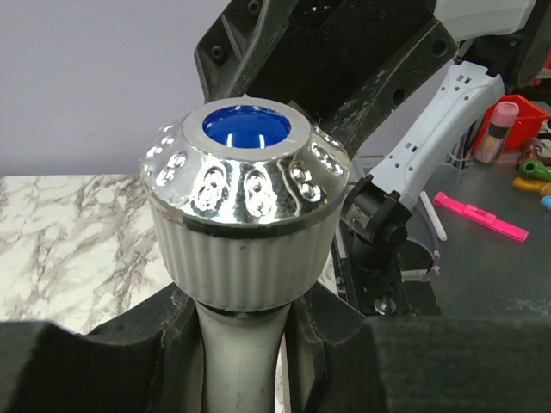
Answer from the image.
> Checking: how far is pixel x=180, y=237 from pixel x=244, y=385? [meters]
0.052m
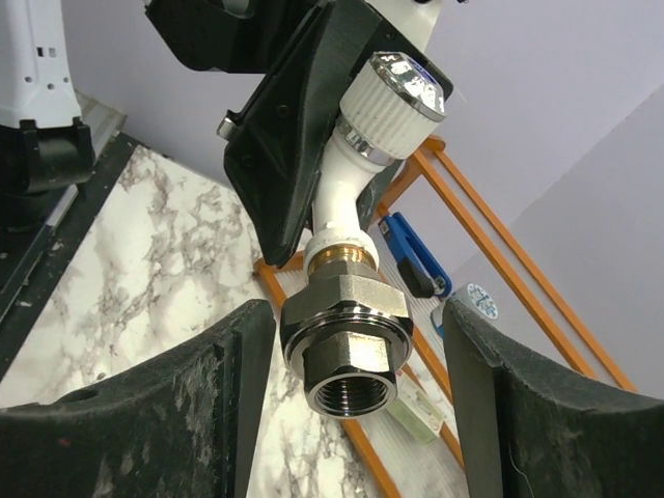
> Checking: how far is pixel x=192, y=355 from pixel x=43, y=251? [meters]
0.530m
